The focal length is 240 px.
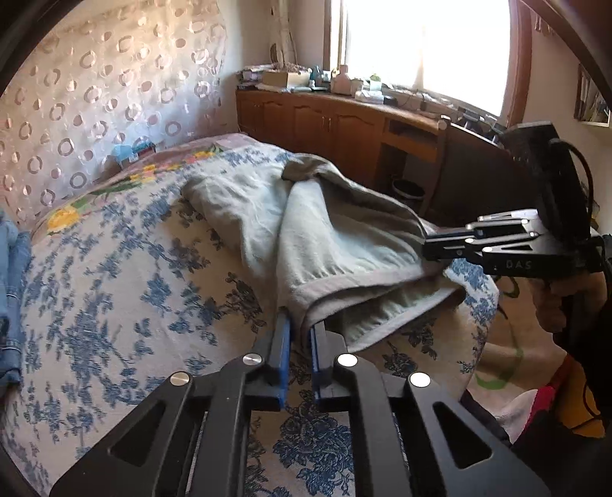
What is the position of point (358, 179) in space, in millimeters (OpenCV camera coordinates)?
(354, -465, 1334)

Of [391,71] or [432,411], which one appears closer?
[432,411]

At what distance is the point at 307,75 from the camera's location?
1.351 m

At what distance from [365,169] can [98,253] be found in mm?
1326

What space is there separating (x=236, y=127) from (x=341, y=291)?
2.185m

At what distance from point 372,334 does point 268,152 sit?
35.3 centimetres

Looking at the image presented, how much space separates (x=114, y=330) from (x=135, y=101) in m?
1.949

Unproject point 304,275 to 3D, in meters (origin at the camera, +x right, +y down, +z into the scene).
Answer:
(0.003, 0.010, 0.134)

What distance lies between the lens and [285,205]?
232 millimetres

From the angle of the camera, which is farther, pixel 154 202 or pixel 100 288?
pixel 154 202

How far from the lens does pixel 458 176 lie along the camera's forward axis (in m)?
0.603

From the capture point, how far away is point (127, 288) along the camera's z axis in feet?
0.569

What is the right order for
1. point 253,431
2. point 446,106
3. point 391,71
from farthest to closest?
point 391,71
point 446,106
point 253,431

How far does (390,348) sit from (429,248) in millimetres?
91

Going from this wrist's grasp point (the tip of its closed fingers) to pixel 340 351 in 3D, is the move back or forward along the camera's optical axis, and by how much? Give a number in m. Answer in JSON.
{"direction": "back", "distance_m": 0.045}

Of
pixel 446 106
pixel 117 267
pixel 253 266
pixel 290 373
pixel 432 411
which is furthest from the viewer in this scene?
pixel 446 106

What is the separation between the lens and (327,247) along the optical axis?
0.158 m

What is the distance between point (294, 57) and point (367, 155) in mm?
1194

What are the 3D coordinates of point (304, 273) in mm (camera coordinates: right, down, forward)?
(3, 9, 135)

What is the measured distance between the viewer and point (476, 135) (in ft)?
1.502

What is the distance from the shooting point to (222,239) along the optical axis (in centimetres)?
21.6

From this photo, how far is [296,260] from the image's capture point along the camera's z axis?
5.67 inches

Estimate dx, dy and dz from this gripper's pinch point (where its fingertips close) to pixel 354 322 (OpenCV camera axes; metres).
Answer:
(0.034, 0.006, 0.011)

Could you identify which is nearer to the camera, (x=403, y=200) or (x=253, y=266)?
(x=253, y=266)

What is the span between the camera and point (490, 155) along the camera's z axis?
0.461 meters

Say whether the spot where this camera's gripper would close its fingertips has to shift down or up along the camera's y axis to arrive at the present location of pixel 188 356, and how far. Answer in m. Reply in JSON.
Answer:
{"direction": "down", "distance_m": 0.033}

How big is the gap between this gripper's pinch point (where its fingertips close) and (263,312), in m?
0.043
